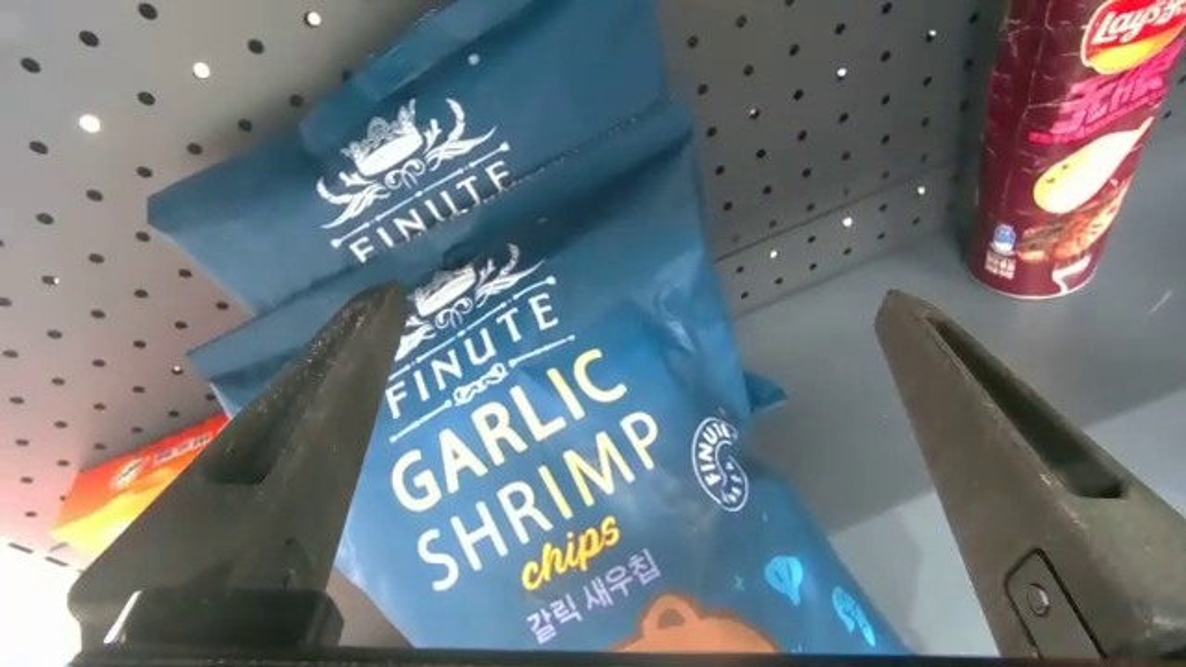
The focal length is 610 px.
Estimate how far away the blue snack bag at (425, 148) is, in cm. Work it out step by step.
True size ≈ 6.1 cm
Opposite edges: (369, 64), (465, 209)
Apparent size = sqrt((465 - 369)^2 + (209 - 64)^2) = 174 px
Depth = focal length * true size / apparent size = 610 * 6.1 / 174 = 21.4 cm
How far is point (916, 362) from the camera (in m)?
0.107
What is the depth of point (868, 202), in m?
0.365
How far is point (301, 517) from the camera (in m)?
0.079
